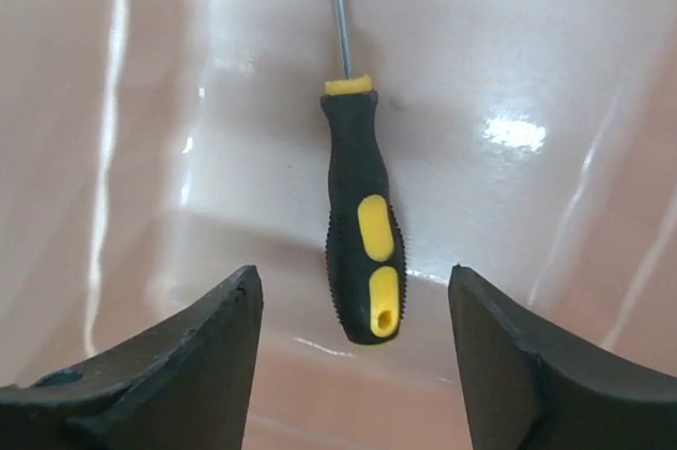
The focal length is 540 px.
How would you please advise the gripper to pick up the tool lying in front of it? Close the fingers firmly on both sides of its thick handle, then lift it slowly.
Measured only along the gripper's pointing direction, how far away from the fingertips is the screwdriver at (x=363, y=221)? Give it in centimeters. 4.2 centimeters
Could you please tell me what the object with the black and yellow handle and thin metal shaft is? A screwdriver
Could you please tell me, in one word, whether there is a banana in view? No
